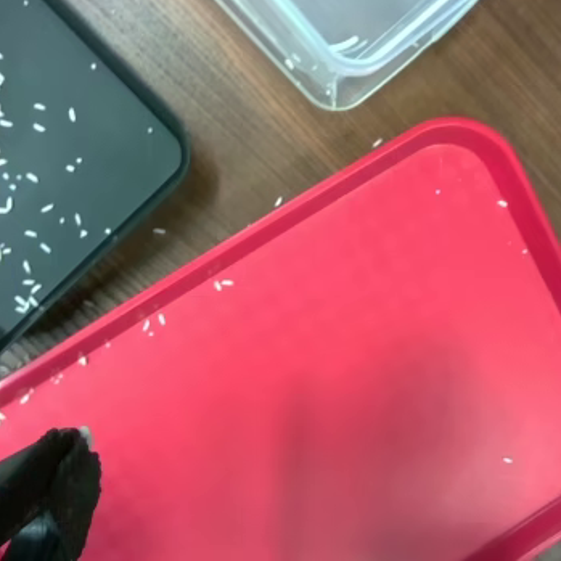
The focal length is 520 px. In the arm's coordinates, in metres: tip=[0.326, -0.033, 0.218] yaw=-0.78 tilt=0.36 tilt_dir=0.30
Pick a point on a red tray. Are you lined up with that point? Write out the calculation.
Red tray: pixel (348, 397)
Spot straight below the gripper: (280, 275)
Offset right in the image ≈ 0.043 m
Offset up in the image ≈ -0.082 m
Image right, in the arm's axes = (cos(yaw), sin(yaw)) = (cos(-0.78), sin(-0.78)) = (0.711, -0.703)
Image up, in the arm's axes = (-sin(yaw), cos(yaw)) = (0.703, 0.711)
Move = offset right × image right + offset up × image up = 0.043 × (0.711, -0.703) + (-0.082) × (0.703, 0.711) = (-0.027, -0.089) m
Goal = tip + move = (0.326, -0.033) + (-0.027, -0.089) = (0.299, -0.122) m
Distance to move = √((-0.027)² + (-0.089)²) = 0.093 m
Lined up (within 0.02 m)? 0.093 ≥ 0.02, so no
